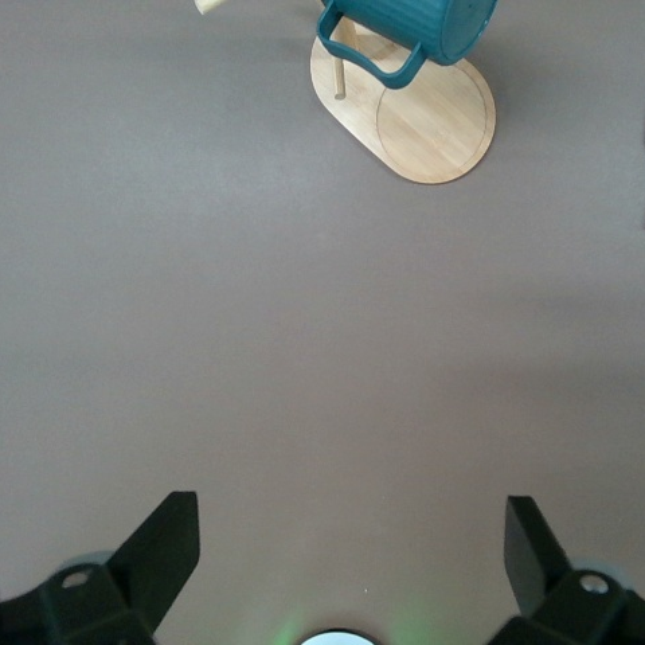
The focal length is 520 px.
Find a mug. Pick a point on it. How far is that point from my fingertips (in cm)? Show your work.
Where the fingertips would meet: at (352, 525), depth ≈ 16.4 cm
Mug: at (440, 30), depth ≈ 30.9 cm
Forward = object depth - fingertip depth = 30.9 - 16.4 = 14.5 cm
Right of the fingertips ≈ 4.3 cm
Down from the fingertips ≈ -24.0 cm
Total distance = √(forward² + right² + down²) = √(14.5² + 4.3² + (-24.0)²) = 28.4 cm
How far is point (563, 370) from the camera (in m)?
0.622
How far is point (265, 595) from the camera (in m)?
0.694
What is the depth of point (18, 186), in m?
0.599
